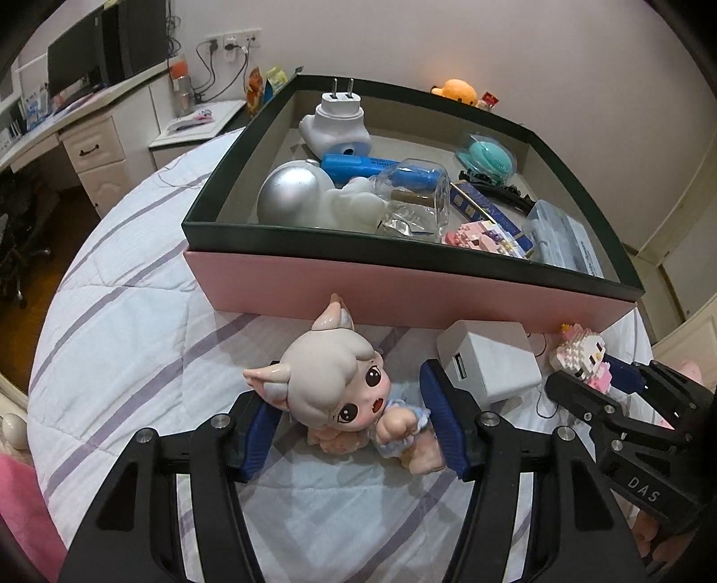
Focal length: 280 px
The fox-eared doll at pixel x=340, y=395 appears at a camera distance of 3.3 inches.
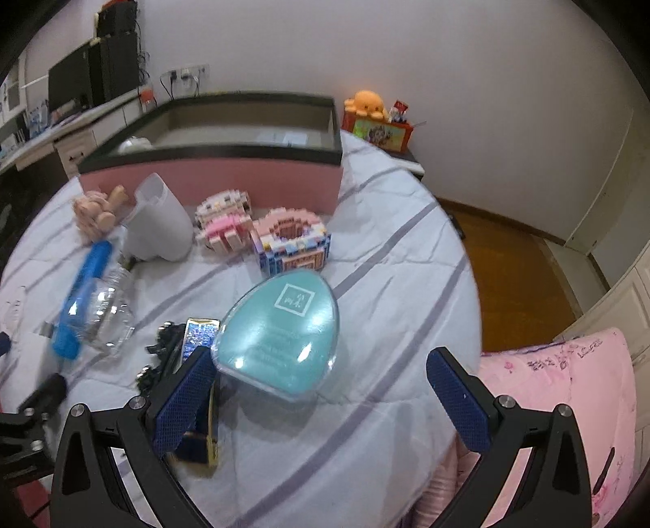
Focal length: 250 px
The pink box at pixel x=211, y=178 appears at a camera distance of 7.2 inches.
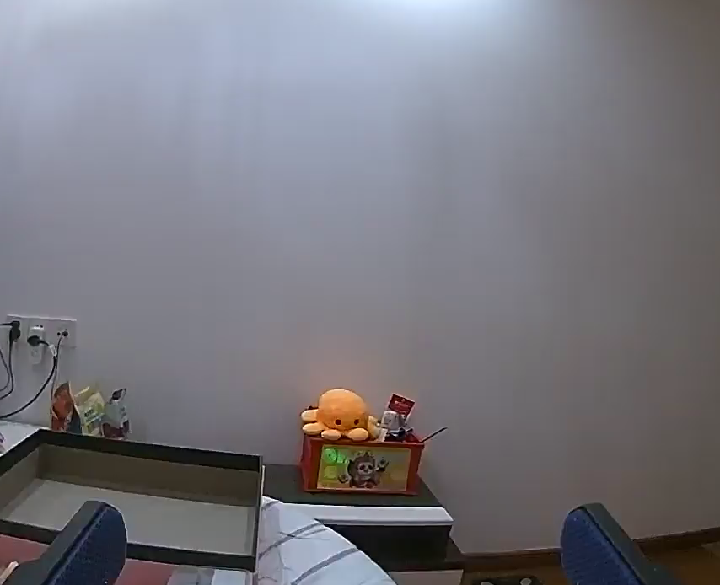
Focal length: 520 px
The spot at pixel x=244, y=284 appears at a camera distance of 59.4 inches.
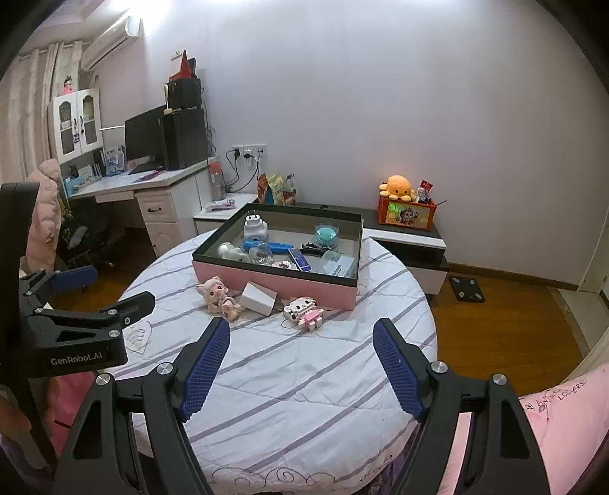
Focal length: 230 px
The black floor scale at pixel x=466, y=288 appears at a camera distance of 53.0 inches.
